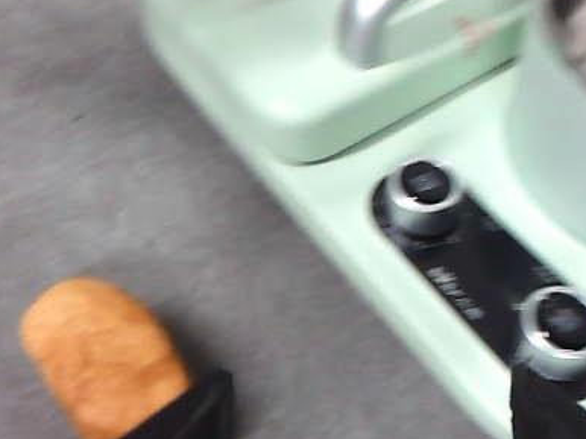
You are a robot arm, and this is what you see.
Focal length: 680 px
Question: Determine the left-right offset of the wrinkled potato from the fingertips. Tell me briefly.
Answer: Approximately 0.110 meters to the left.

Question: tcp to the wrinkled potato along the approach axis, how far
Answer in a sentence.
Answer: That'd be 0.142 meters.

